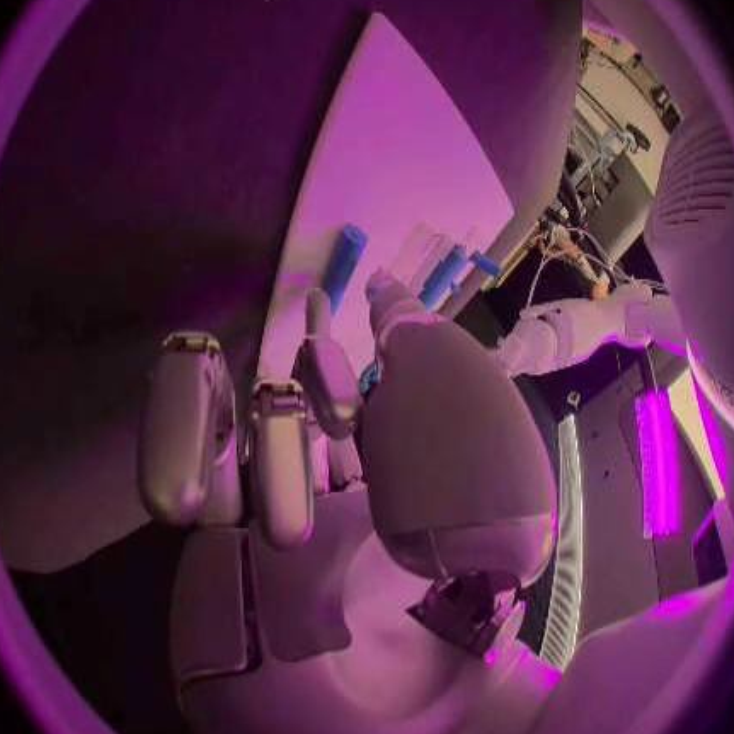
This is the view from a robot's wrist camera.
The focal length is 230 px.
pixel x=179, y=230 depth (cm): 6.5
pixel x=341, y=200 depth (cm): 10.2
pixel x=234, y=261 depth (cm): 9.3
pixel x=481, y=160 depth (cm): 14.4
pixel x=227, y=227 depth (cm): 7.9
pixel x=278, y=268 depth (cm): 11.1
